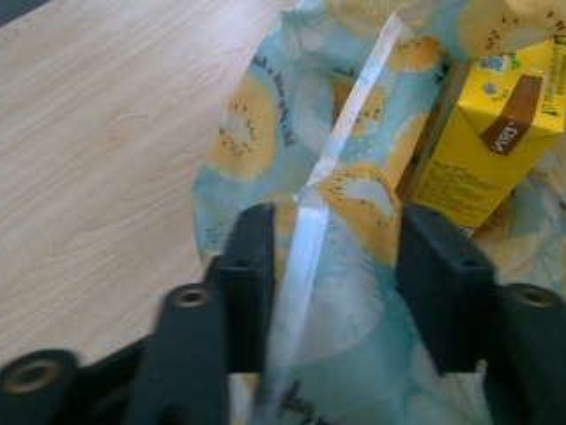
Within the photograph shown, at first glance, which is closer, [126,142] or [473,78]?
[473,78]

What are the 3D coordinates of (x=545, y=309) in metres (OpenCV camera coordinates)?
(0.045, 0.017, 0.064)

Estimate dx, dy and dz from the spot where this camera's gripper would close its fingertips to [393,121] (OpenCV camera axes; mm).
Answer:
(33, -46, 48)

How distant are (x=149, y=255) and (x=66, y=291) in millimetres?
52

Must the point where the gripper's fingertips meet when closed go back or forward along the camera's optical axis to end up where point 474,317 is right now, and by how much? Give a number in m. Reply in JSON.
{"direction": "back", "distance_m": 0.040}

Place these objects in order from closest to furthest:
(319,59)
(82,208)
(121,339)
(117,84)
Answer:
(319,59), (121,339), (82,208), (117,84)

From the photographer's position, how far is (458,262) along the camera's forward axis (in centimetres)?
7.2

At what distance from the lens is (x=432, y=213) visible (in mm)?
94

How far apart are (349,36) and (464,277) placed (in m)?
0.144

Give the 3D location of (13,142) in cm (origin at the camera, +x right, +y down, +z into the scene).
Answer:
(-20.2, -5.3, 29.4)

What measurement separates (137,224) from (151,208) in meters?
0.014

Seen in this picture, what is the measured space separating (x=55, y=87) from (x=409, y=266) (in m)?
0.335

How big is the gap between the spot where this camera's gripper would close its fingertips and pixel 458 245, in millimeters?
41

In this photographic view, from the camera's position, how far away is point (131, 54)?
0.333m

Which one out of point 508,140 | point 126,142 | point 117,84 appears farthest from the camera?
point 117,84

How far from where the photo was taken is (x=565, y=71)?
6.00 inches

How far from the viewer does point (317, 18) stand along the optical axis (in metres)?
0.177

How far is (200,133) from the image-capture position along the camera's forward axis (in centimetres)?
28.7

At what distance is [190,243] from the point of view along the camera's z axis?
0.246 metres

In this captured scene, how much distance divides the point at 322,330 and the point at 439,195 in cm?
14.0

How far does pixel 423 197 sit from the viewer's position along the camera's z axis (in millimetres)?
203

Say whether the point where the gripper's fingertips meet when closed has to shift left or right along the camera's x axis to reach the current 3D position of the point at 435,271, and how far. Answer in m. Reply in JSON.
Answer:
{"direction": "right", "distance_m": 0.018}

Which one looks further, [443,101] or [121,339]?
[121,339]

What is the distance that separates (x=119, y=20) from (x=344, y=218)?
35.5cm

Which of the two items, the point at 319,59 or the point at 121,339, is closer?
the point at 319,59

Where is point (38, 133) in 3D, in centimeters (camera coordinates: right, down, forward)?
(-18.6, -6.0, 29.7)

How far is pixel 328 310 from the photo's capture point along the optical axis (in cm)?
8.3
